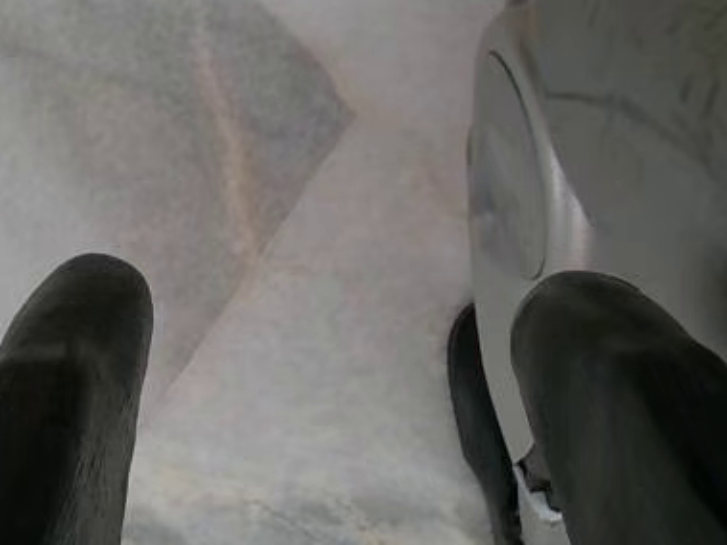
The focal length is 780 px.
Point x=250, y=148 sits 0.521 metres from the camera.
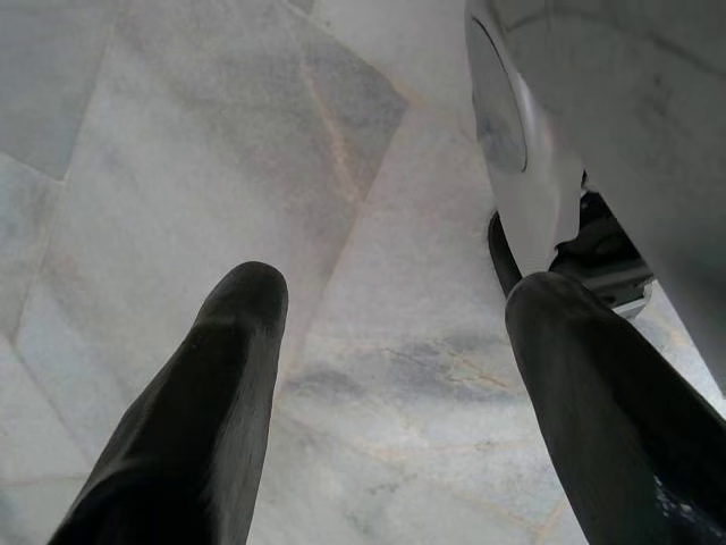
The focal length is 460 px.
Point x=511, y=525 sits 0.528 metres from the camera.
